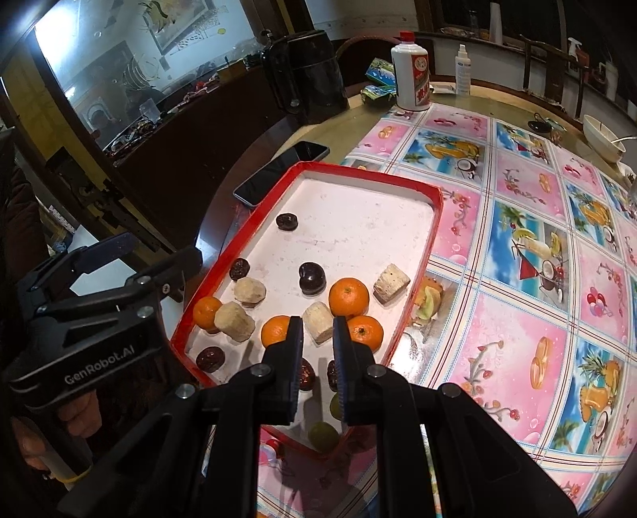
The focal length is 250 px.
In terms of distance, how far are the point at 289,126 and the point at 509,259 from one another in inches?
22.97

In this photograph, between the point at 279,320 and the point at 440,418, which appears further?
the point at 279,320

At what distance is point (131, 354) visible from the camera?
6.8 cm

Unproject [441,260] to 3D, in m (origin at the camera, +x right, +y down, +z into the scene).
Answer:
(0.132, -0.002, 0.234)

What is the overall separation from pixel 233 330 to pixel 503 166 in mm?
441

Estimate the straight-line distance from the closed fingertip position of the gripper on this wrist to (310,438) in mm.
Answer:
107

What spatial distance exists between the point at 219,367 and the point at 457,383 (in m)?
0.230

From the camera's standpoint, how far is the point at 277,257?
28.3 cm

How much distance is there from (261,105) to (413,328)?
142.0 cm

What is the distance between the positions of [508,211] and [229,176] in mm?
530

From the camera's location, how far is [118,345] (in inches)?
2.50

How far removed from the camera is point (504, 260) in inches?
8.33

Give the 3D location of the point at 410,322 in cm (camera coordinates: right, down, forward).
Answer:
(8.7, 5.5, 20.9)

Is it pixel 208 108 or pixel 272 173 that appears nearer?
pixel 272 173

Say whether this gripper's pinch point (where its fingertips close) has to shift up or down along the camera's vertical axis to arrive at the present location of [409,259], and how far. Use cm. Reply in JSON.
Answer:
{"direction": "up", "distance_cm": 4.0}

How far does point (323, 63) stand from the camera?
0.419 m

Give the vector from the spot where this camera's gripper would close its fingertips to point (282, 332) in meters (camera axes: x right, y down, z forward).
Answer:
(-0.029, 0.022, 0.069)

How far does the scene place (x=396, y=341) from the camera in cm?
18.0

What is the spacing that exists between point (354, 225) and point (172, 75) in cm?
437.8

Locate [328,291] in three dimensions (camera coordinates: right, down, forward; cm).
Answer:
(1.2, 2.8, 24.3)

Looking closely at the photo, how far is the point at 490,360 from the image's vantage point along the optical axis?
0.167m

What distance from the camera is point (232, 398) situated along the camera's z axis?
63 millimetres

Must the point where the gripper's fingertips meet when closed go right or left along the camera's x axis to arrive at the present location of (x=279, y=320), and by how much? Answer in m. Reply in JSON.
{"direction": "left", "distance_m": 0.033}

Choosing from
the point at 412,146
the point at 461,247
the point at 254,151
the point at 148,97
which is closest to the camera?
the point at 461,247

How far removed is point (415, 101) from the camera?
15.78 inches

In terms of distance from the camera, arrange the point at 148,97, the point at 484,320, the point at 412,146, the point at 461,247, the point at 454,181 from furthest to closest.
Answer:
the point at 148,97, the point at 412,146, the point at 454,181, the point at 461,247, the point at 484,320

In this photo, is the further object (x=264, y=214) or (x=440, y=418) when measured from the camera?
(x=264, y=214)
